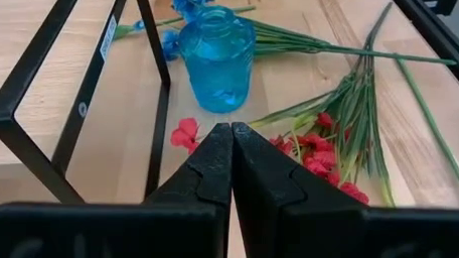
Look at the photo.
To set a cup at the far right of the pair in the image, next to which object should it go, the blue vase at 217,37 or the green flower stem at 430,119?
The green flower stem
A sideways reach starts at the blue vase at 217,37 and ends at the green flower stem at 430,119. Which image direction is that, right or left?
Right
